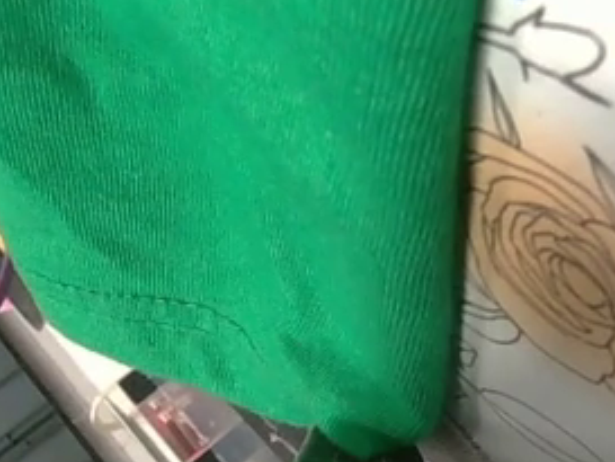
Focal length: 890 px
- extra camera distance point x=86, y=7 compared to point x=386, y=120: 34 mm
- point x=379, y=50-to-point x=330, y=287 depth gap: 38 mm
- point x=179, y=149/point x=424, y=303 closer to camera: point x=424, y=303
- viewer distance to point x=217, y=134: 106 mm
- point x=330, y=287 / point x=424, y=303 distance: 16 mm
